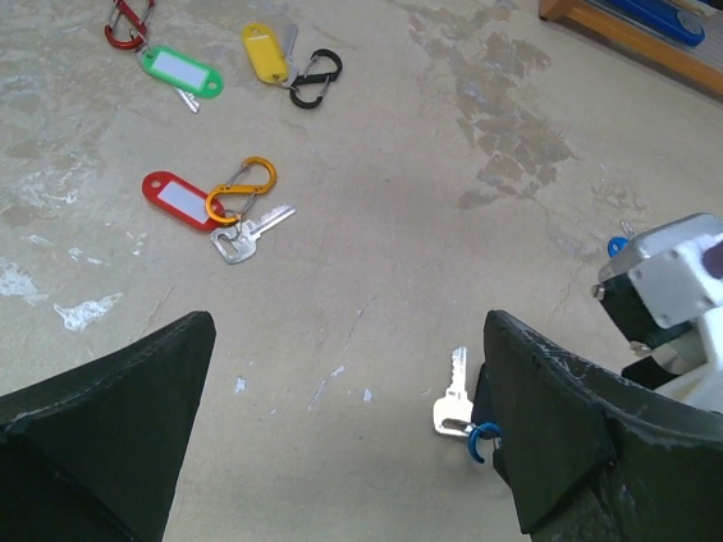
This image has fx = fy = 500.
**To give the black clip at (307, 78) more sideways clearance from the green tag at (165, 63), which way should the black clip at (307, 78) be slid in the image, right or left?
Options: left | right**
right

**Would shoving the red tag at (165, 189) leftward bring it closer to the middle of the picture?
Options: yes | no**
no

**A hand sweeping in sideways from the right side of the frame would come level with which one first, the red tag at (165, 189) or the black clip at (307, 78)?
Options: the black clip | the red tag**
the black clip

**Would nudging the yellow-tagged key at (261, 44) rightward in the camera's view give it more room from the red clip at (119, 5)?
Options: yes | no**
yes

